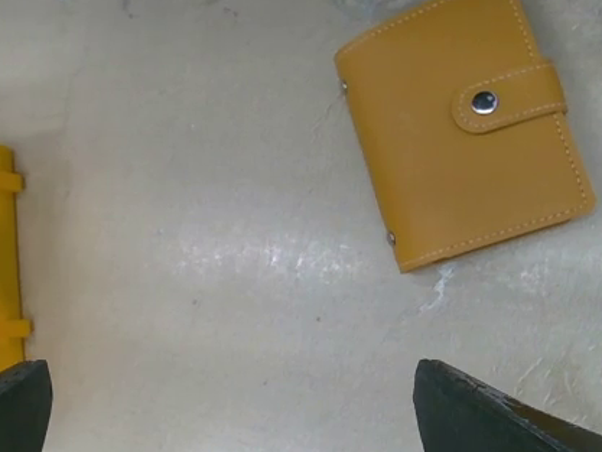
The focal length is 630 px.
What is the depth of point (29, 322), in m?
0.375
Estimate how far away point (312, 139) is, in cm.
30.2
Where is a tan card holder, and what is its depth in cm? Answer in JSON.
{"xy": [456, 98], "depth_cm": 25.0}
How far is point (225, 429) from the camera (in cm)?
31.6
